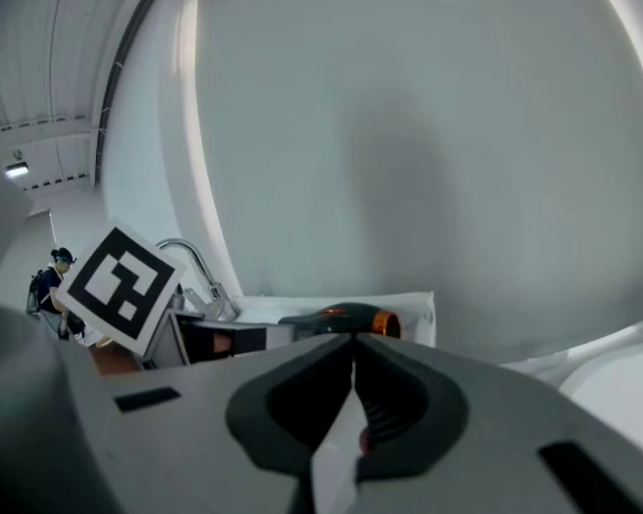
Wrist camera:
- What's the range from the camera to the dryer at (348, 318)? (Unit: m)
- 0.234 m
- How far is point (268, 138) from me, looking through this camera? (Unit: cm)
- 51.2 cm
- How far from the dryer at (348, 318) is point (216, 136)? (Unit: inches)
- 30.6 in
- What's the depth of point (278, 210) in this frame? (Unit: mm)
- 584 mm
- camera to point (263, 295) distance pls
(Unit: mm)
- 778 mm
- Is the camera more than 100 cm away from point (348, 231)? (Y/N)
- N
